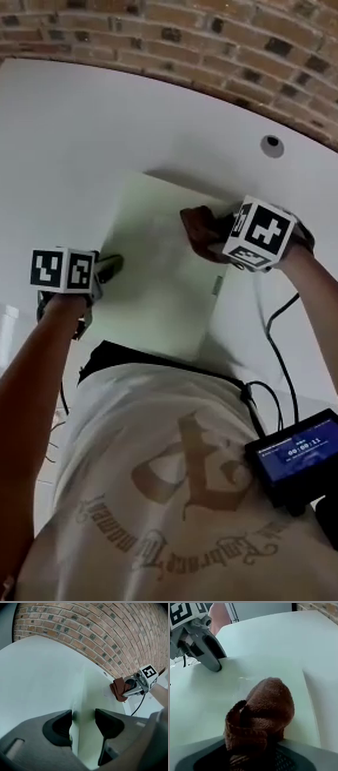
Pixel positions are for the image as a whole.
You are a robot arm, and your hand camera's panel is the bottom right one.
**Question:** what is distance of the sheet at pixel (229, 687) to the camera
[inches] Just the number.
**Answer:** 7.2

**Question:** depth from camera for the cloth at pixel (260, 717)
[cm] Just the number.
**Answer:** 8.9

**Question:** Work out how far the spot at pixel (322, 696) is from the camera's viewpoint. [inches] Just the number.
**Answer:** 7.4

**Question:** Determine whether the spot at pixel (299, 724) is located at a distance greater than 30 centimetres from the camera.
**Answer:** No

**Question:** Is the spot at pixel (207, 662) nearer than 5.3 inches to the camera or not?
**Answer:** No

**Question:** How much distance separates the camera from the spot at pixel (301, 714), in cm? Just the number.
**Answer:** 12.8

